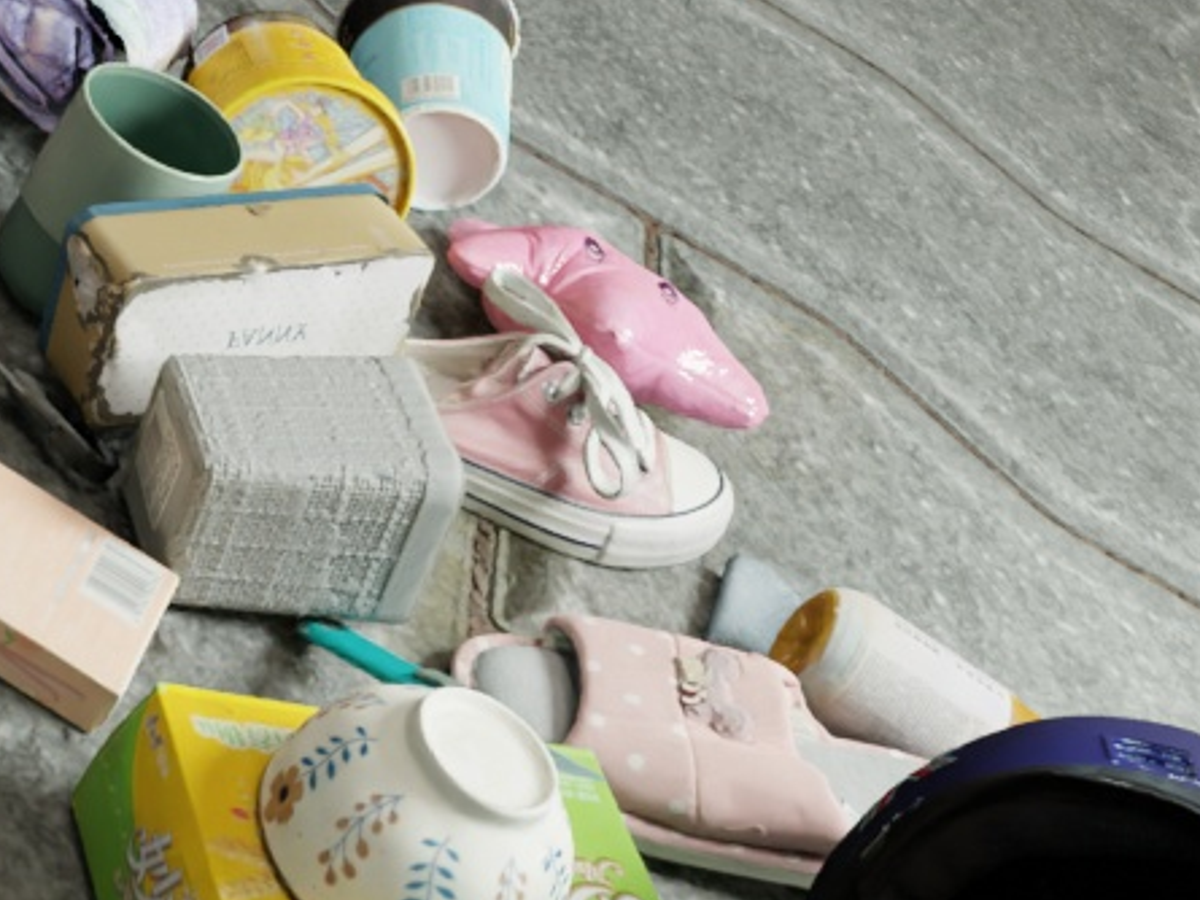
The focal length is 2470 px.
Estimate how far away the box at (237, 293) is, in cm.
110.2
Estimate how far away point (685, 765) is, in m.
1.049
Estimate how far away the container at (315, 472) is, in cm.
103.8
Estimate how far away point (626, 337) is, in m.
1.279
